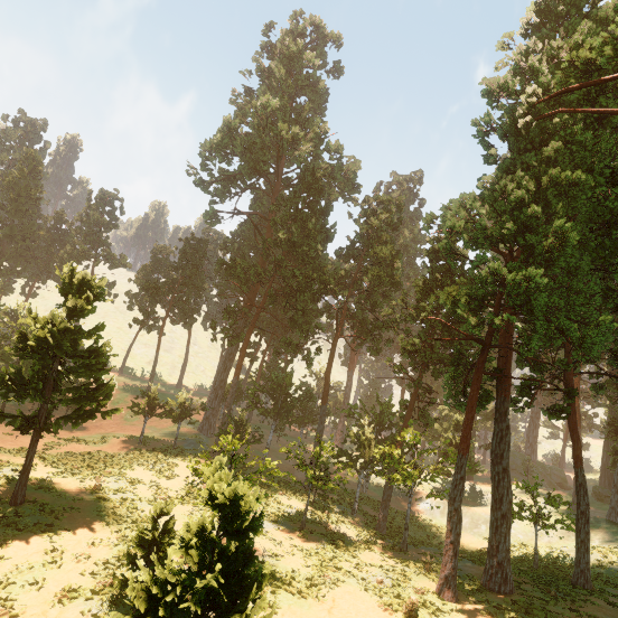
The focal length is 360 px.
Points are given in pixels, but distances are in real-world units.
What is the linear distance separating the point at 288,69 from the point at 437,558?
50700mm

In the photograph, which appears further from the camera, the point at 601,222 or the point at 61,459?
the point at 61,459

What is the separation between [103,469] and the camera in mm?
23293

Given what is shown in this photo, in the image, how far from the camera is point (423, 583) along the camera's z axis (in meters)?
16.5

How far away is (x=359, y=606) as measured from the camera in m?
13.6

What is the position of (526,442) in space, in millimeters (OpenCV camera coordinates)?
(32413, 20137, 54503)

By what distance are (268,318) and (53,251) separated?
39536 mm

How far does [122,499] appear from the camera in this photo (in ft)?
60.8

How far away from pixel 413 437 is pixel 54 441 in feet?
94.5

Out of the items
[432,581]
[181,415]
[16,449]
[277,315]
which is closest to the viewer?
[432,581]

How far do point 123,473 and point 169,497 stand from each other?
174 inches

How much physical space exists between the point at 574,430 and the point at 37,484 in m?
29.7

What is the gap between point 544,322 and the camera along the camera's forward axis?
15471 mm

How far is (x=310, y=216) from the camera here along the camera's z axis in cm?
3638

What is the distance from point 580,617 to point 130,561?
59.6ft

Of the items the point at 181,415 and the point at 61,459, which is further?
the point at 181,415

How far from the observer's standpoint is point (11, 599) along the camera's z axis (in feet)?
34.8

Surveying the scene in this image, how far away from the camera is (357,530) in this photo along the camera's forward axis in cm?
2455

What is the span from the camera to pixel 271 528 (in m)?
19.9

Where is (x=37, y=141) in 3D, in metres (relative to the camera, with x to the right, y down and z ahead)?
(-53.61, -32.84, 69.37)

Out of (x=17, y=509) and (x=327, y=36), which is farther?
(x=327, y=36)

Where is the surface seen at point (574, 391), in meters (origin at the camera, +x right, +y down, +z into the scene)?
(14.74, 4.63, 20.53)

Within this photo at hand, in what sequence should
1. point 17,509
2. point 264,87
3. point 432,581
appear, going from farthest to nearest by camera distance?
point 264,87 → point 432,581 → point 17,509
